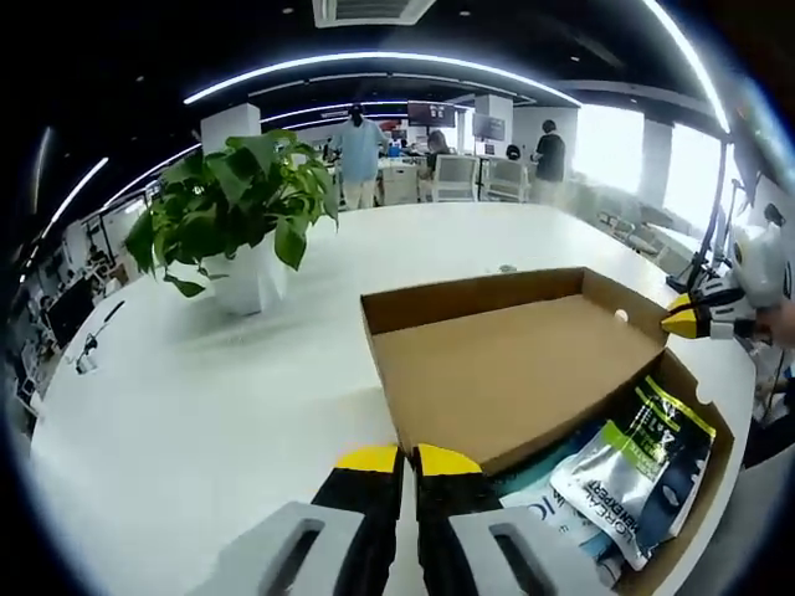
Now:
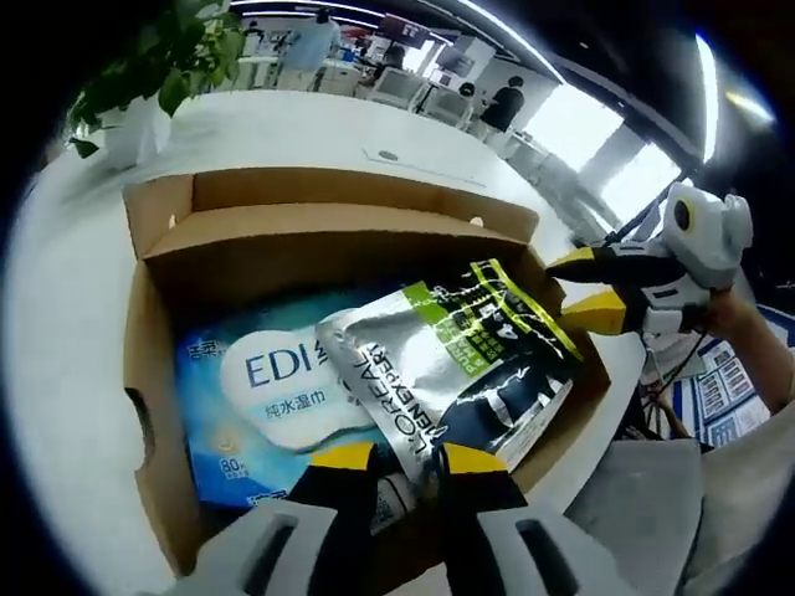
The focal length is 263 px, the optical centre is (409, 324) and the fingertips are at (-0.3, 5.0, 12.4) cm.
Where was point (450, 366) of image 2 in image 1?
[639, 479]
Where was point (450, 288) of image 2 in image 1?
[627, 417]
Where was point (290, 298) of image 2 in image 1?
[526, 462]
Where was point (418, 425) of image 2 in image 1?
[627, 525]
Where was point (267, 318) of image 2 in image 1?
[515, 481]
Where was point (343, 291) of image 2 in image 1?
[562, 446]
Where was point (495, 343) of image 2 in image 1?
[661, 449]
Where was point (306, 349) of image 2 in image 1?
[548, 499]
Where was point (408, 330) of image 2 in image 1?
[609, 461]
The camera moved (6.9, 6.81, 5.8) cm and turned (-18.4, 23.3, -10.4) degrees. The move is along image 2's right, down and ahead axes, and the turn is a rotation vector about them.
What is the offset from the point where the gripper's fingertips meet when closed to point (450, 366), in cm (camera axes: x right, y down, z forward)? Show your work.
In image 1: (639, 479)
Lens distortion: too large to triangulate
Depth by eye ≈ 14.8 cm
Right of the camera = (x − centre x) × depth ÷ focal length = (450 − 409) × 14.8 ÷ 263 = 2.3 cm
Down from the camera = (y − centre y) × depth ÷ focal length = (366 − 324) × 14.8 ÷ 263 = 2.4 cm
Offset = (right, down, depth) − fingertips = (2.3, 2.4, 14.8) − (-0.3, 5.0, 12.4) = (2.6, -2.6, 2.4) cm
Between the fingers? no
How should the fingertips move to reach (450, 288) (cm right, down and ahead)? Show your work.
In image 1: (627, 417)
Lens distortion: too large to triangulate
Depth by eye ≈ 18.4 cm
Right of the camera = (x − centre x) × depth ÷ focal length = (450 − 409) × 18.4 ÷ 263 = 2.9 cm
Down from the camera = (y − centre y) × depth ÷ focal length = (288 − 324) × 18.4 ÷ 263 = -2.5 cm
Offset = (right, down, depth) − fingertips = (2.9, -2.5, 18.4) − (-0.3, 5.0, 12.4) = (3.2, -7.5, 6.0) cm
Between the fingers? no
